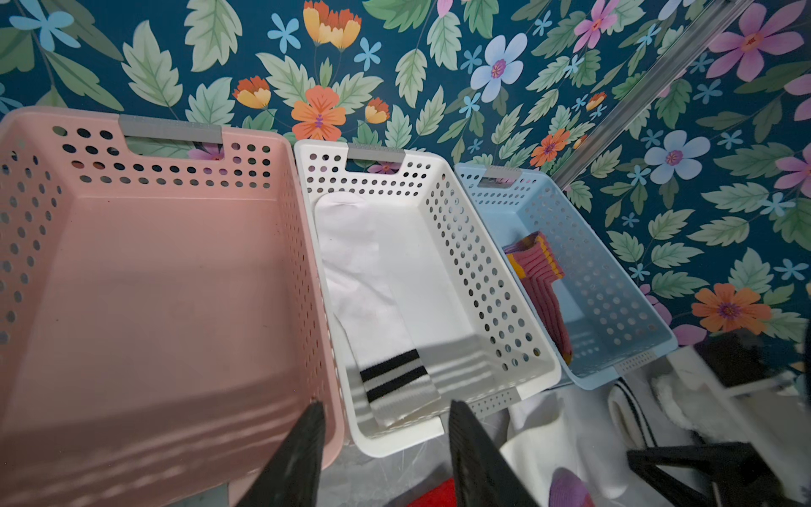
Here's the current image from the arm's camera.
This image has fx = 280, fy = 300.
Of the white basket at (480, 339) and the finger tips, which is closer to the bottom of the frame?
The finger tips
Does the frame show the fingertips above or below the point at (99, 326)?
Below
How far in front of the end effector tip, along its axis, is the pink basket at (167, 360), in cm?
Around 10.7 cm
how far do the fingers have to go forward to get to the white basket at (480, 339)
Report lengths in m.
Around 0.206 m
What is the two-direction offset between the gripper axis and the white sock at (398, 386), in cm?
Right by 0.6 cm, down by 14.9 cm
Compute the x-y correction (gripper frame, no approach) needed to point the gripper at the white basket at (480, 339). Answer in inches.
Right by 4.3 in, down by 6.2 in
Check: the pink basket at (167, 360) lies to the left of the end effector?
Yep
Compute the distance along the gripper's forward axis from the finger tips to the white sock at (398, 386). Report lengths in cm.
Around 13.4 cm
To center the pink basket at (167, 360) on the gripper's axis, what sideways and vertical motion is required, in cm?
Left by 18.3 cm, down by 8.7 cm
